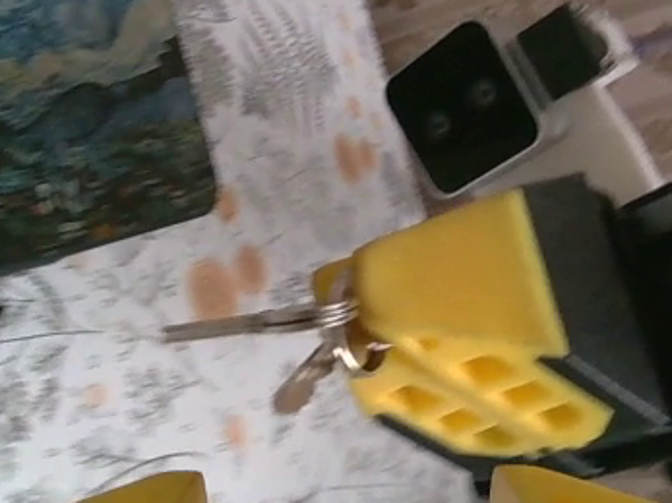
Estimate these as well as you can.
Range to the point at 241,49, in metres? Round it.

Around 0.46 m.

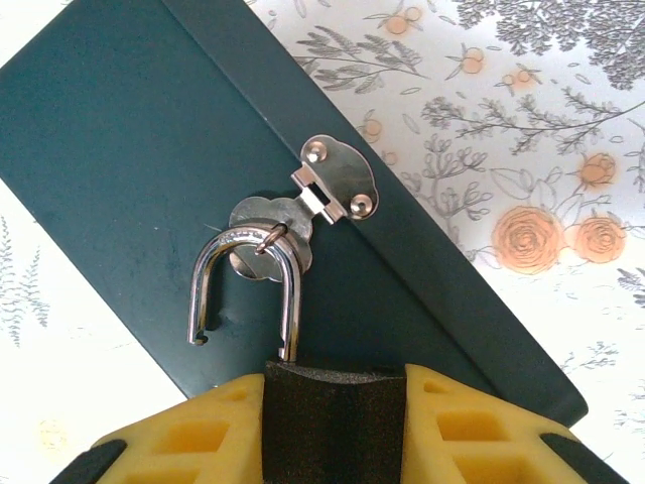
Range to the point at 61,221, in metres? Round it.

Around 0.11 m.

